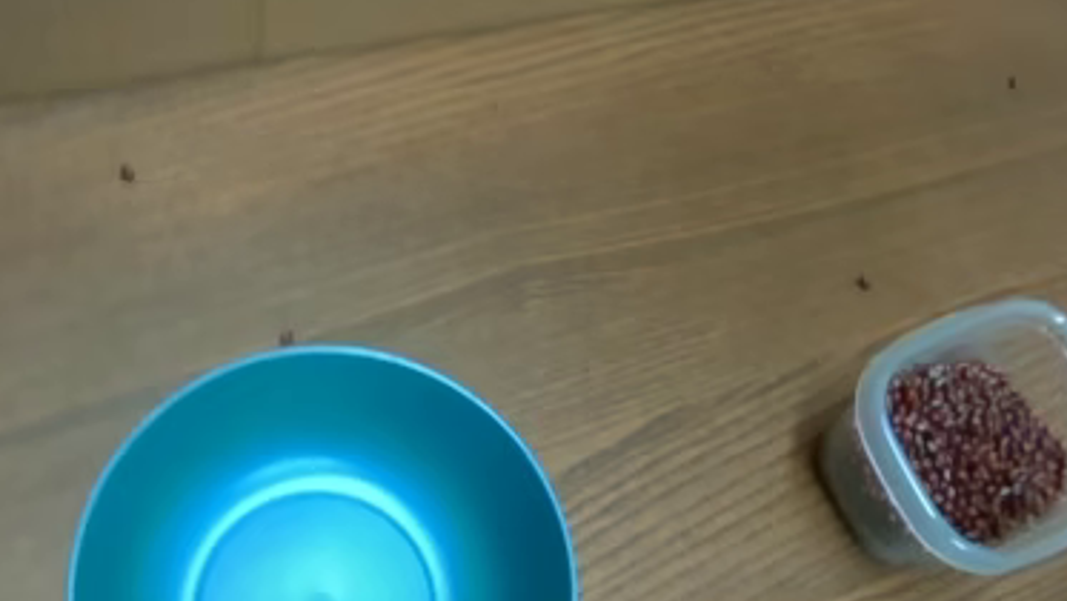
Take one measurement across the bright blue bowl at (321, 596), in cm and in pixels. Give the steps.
Actual size ≈ 16.5 cm
Edge pixels: (70, 596), (576, 596)
Apparent size = 576 - 70 = 506 px
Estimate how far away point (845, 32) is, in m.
0.635
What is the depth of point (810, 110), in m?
0.597
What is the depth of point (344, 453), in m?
0.379
